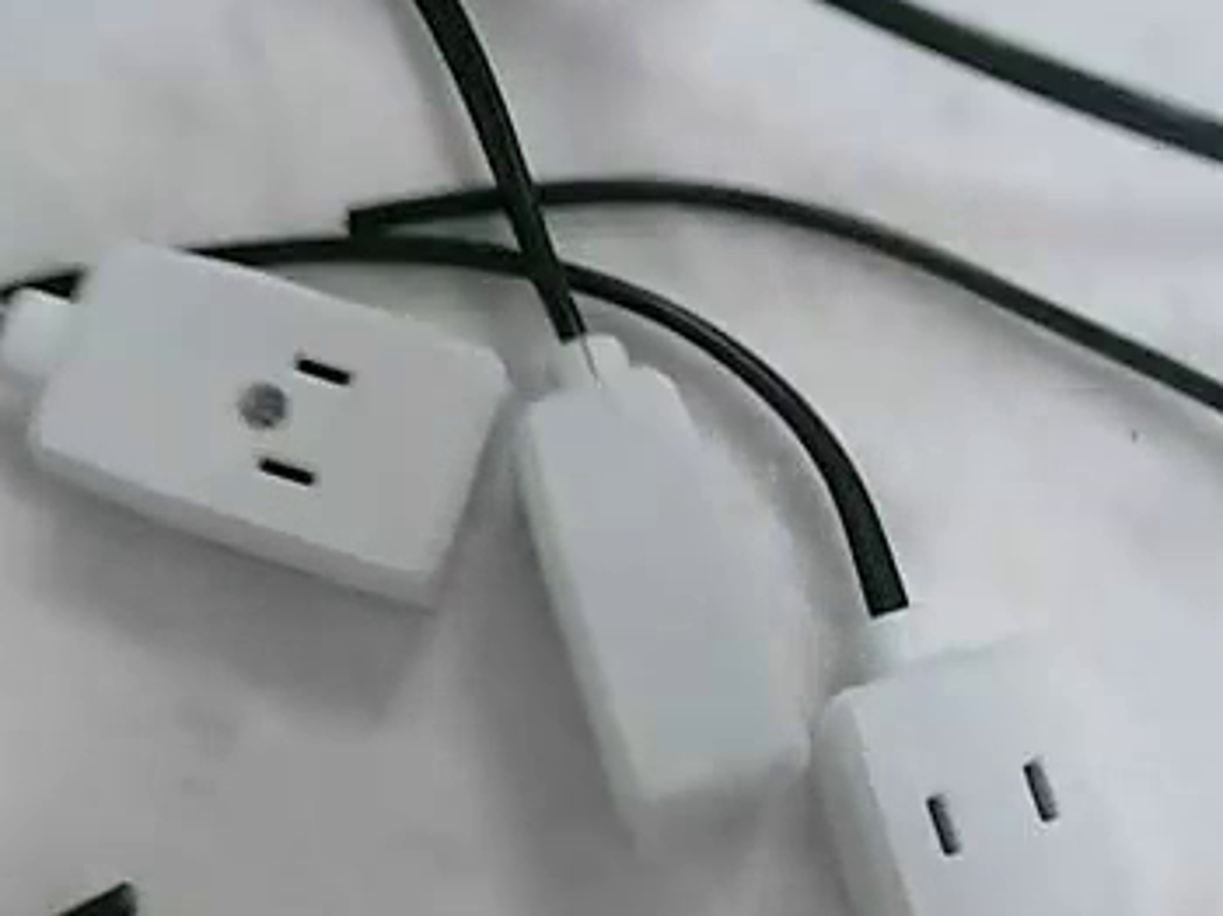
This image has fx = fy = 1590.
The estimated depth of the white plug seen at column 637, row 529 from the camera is 169mm.
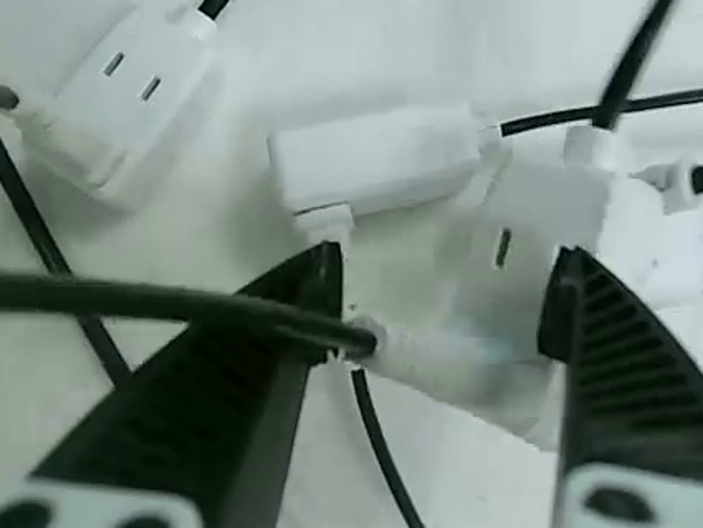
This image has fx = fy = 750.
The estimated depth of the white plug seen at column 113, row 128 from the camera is 188mm.
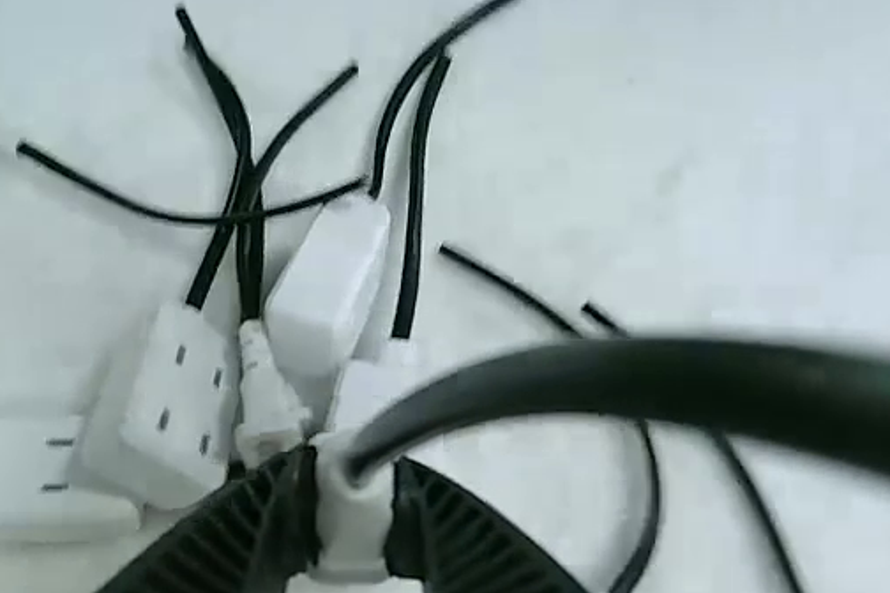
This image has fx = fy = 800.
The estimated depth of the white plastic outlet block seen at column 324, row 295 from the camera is 217mm.
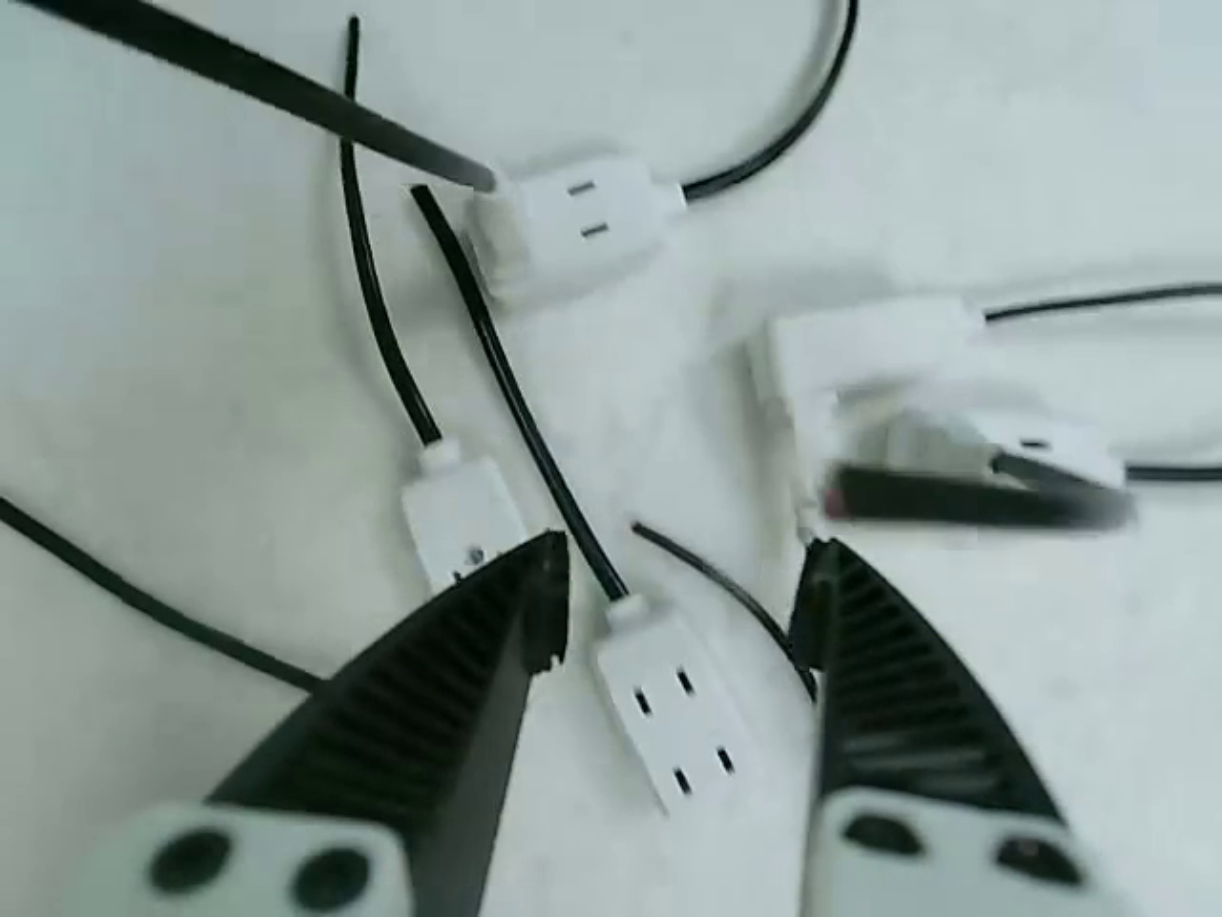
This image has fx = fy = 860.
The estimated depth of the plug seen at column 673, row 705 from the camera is 218mm.
